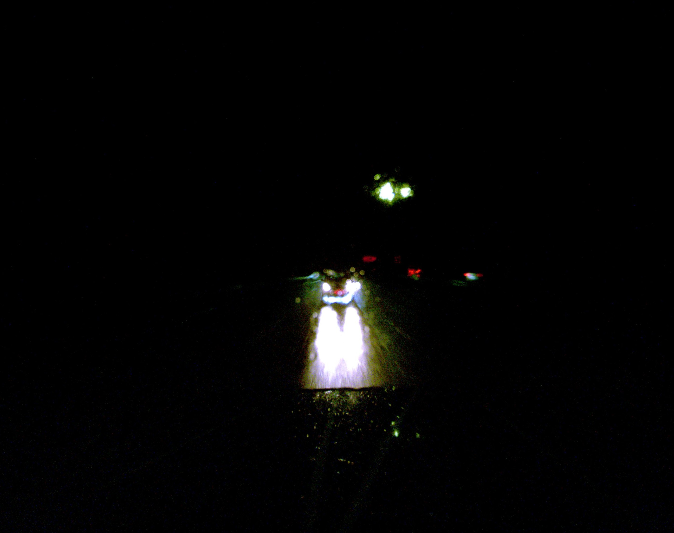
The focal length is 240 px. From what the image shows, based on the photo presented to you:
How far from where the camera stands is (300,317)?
8.28 m

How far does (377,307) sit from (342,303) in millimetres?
1859

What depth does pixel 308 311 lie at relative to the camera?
937 cm

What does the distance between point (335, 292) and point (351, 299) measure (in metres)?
1.18

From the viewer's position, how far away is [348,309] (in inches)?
382

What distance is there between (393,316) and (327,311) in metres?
3.79

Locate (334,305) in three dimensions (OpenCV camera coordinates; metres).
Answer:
(-0.17, 1.66, 10.98)

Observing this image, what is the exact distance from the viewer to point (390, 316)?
8.04 metres

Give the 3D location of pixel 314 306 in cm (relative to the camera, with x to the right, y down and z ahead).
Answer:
(-110, 169, 1085)

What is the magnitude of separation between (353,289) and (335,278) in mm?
1074

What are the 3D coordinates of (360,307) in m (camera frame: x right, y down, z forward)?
(0.93, 1.63, 10.07)

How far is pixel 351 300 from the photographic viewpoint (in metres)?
12.0

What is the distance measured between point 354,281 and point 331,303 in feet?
6.42

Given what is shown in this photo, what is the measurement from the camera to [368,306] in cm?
1013

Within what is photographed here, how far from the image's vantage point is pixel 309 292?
1677 centimetres

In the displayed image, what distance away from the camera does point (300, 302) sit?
11.7m

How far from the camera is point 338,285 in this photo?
38.7 ft

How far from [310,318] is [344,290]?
3878 millimetres
